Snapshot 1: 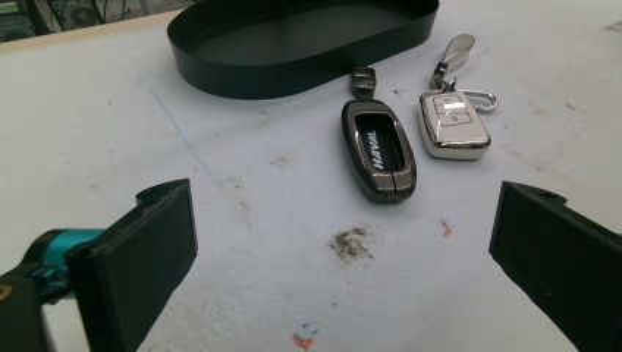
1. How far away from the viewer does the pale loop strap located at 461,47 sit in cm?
30.0cm
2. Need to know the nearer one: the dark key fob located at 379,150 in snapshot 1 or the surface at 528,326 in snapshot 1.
the surface at 528,326 in snapshot 1
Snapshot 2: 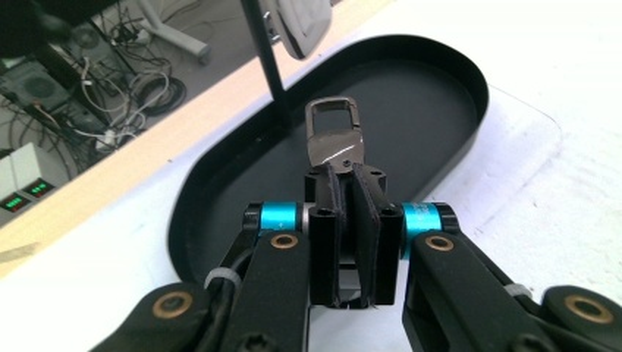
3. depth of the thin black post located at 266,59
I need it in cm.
23.6cm
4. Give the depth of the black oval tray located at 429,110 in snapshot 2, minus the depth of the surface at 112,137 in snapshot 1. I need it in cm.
7.0cm
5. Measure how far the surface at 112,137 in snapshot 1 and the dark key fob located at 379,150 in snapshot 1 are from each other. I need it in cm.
18.2cm
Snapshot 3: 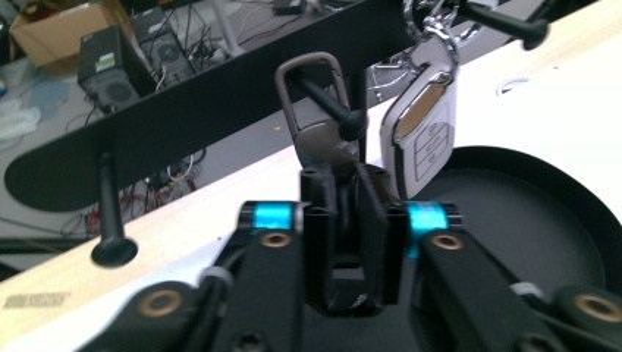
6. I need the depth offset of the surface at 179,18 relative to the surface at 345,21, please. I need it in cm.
188.3cm
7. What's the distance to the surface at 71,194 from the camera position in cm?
9.8cm
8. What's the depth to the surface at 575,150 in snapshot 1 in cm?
22.7cm
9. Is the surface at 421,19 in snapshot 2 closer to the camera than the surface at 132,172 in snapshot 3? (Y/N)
N
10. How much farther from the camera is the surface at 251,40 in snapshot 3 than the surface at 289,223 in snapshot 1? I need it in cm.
160.0cm
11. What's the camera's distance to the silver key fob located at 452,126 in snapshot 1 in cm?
21.5cm
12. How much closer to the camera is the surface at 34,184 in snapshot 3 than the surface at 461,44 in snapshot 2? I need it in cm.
23.8cm
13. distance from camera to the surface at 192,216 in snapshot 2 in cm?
26.9cm
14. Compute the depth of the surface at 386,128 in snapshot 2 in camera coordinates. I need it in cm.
28.8cm
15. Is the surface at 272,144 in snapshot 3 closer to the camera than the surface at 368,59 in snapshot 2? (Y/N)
N
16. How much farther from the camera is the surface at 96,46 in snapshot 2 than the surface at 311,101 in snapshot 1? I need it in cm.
100.1cm
